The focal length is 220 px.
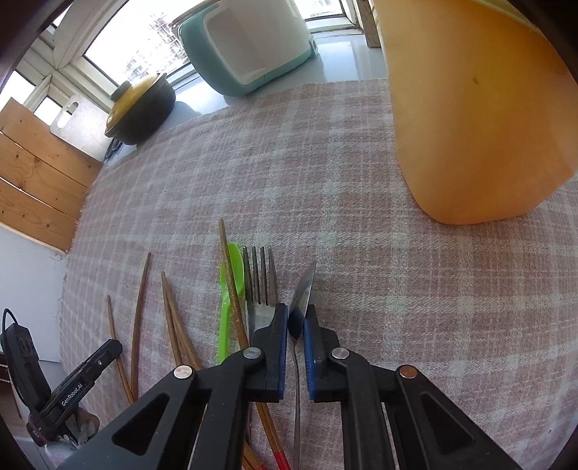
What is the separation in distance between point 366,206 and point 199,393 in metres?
0.140

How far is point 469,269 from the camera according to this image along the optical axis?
0.106 metres

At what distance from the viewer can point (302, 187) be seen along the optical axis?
16.2cm

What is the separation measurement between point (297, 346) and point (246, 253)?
2.85 inches

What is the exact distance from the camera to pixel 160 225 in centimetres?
21.1

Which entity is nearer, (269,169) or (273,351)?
(273,351)

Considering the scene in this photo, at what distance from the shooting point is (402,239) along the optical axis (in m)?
0.127

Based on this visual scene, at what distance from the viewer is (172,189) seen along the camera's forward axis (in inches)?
8.73

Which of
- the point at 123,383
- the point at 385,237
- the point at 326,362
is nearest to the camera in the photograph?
the point at 326,362

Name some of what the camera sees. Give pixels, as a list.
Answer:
- orange plastic cup [469,119]
- metal spoon [303,289]

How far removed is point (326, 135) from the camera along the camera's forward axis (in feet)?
0.553

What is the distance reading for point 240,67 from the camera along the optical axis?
0.188m

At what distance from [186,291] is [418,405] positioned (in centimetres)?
17.9

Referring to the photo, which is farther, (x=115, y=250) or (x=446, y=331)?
(x=115, y=250)

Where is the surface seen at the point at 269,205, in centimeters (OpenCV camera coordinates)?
(-1.6, -3.5, 16.7)

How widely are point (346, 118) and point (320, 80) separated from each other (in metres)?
0.090

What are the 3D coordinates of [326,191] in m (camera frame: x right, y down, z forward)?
(0.026, -0.043, 0.154)

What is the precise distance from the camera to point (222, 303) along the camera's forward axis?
0.150 metres
